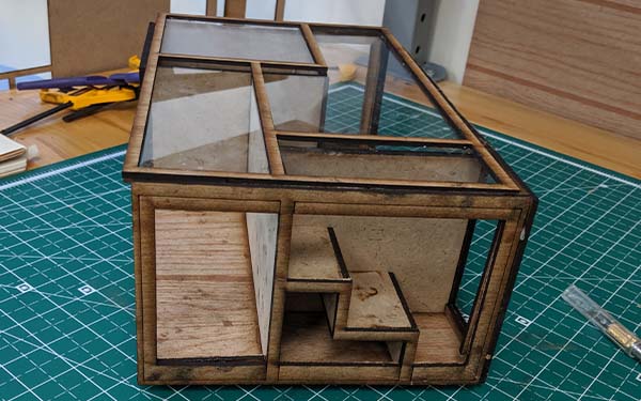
Q1. What distance is the transparent roof from the camera at, in mm? Roughly is fine.
A1. Approximately 638 millimetres.

Q2. What distance is point column 491, row 164 from the camera at, in mm? Roughly is fine.
A2. Approximately 585 millimetres.

Q3. What distance is the yellow tool at column 88, row 96 from the camera at, in mm? Roughly is fine.
A3. Approximately 856 millimetres.

Q4. What distance is the roof frame at column 274, row 136 from the camera at, in mm? Roughly is fine.
A4. Approximately 576 millimetres.

Q5. What distance is the clear plastic object from the camera at, in mm? Roughly is fine.
A5. Approximately 667 millimetres.

Q6. What distance is point column 514, row 245 from the camera at, in mm? Roughly is fine.
A6. Approximately 568 millimetres.

